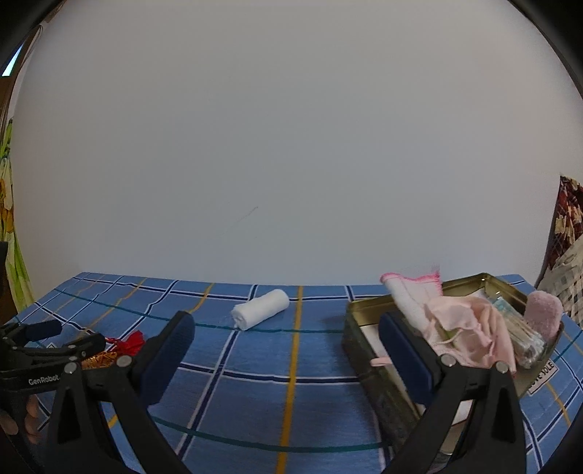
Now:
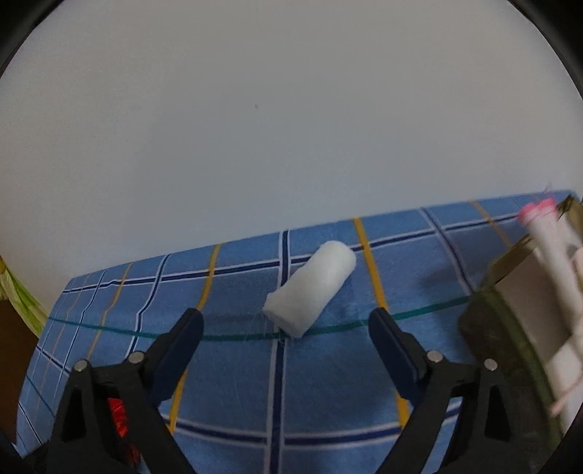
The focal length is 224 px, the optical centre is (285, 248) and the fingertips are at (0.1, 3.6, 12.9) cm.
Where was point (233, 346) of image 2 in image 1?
[207, 329]
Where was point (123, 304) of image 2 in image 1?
[137, 298]
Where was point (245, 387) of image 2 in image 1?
[208, 347]
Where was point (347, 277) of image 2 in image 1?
[282, 310]
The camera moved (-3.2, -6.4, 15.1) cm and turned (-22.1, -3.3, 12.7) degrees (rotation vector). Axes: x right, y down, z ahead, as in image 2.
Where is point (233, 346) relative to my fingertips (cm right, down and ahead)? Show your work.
In image 1: (207, 329)
Lens distortion: small
Without the rotation = (207, 329) rotated by (22.1, 3.3, -12.7) degrees = (235, 252)
Parallax in y = 252 - 346 = -94 px
Pixels from centre = 252 - 248 = 4 px
Depth = (focal length * move down - pixels from centre * move ahead) / parallax = (224 * (-6.4) - 4 * 15.1) / (-94) = (-1433.6 - 60.4) / (-94) = -1494 / (-94) = 15.9 cm
Right of the camera: about -4.0 cm
Down from the camera: about 7.6 cm
Offset = (right, down, depth) - fingertips = (-4.0, 7.6, 15.9) - (0.1, 3.6, 12.9) = (-4.1, 4.0, 3.0) cm
Between the fingers? no
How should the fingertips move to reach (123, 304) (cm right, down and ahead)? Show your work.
In image 1: (137, 298)
Lens distortion: too large to triangulate
Depth by eye: about 23.4 cm
Right of the camera: about -21.5 cm
Down from the camera: about 7.4 cm
Offset = (right, down, depth) - fingertips = (-21.5, 7.4, 23.4) - (0.1, 3.6, 12.9) = (-21.6, 3.8, 10.5) cm
Between the fingers? no
